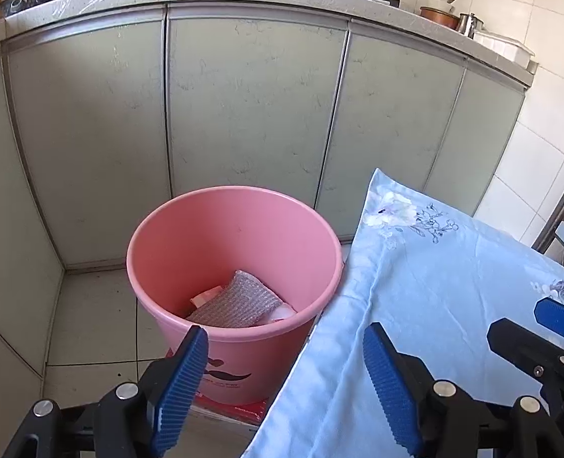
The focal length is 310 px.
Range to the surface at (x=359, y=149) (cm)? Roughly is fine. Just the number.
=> 80
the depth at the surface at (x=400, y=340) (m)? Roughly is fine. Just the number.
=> 0.25
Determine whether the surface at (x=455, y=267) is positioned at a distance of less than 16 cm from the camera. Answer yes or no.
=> No.
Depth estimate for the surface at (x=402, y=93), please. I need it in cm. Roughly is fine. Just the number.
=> 72
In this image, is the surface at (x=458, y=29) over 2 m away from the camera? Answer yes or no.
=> No.
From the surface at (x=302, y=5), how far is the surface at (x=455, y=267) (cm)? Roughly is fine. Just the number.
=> 57
